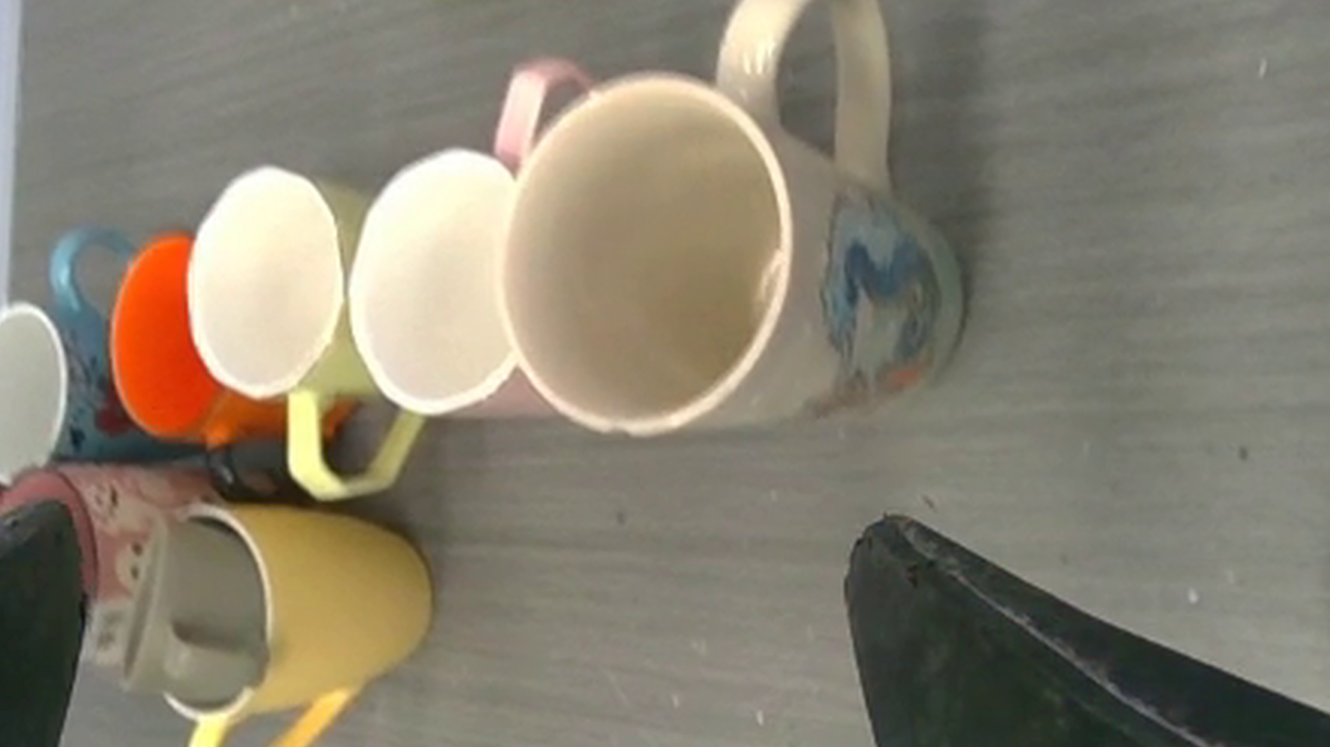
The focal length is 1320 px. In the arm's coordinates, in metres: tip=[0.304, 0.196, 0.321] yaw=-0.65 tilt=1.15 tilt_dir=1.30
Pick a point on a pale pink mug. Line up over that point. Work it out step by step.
Pale pink mug: pixel (426, 256)
Spot straight below the gripper: (1155, 554)
Error right in the picture ≈ -0.190 m
Error up in the picture ≈ 0.099 m
Picture right, in the arm's axes = (cos(yaw), sin(yaw)) = (cos(-0.65), sin(-0.65)) = (0.796, -0.605)
Picture up, in the arm's axes = (-sin(yaw), cos(yaw)) = (0.605, 0.796)
Move = error right × picture right + error up × picture up = -0.190 × (0.796, -0.605) + 0.099 × (0.605, 0.796) = (-0.091, 0.194) m
Target = tip + move = (0.304, 0.196) + (-0.091, 0.194) = (0.213, 0.390) m
Distance to move = √((-0.091)² + 0.194²) = 0.214 m
Lined up already (within 0.02 m)? 0.214 ≥ 0.02, so no
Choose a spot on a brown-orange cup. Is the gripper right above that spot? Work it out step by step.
Brown-orange cup: pixel (186, 408)
Spot straight below the gripper: (1155, 554)
Error right in the picture ≈ -0.351 m
Error up in the picture ≈ 0.065 m
Picture right, in the arm's axes = (cos(yaw), sin(yaw)) = (cos(-0.65), sin(-0.65)) = (0.796, -0.605)
Picture up, in the arm's axes = (-sin(yaw), cos(yaw)) = (0.605, 0.796)
Move = error right × picture right + error up × picture up = -0.351 × (0.796, -0.605) + 0.065 × (0.605, 0.796) = (-0.240, 0.264) m
Target = tip + move = (0.304, 0.196) + (-0.240, 0.264) = (0.064, 0.460) m
Distance to move = √((-0.240)² + 0.264²) = 0.357 m
Lined up (within 0.02 m)? 0.357 ≥ 0.02, so no
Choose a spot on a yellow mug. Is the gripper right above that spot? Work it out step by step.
Yellow mug: pixel (274, 241)
Spot straight below the gripper: (1155, 554)
Error right in the picture ≈ -0.258 m
Error up in the picture ≈ 0.115 m
Picture right, in the arm's axes = (cos(yaw), sin(yaw)) = (cos(-0.65), sin(-0.65)) = (0.796, -0.605)
Picture up, in the arm's axes = (-sin(yaw), cos(yaw)) = (0.605, 0.796)
Move = error right × picture right + error up × picture up = -0.258 × (0.796, -0.605) + 0.115 × (0.605, 0.796) = (-0.136, 0.248) m
Target = tip + move = (0.304, 0.196) + (-0.136, 0.248) = (0.168, 0.444) m
Distance to move = √((-0.136)² + 0.248²) = 0.283 m
Lined up (within 0.02 m)? 0.283 ≥ 0.02, so no
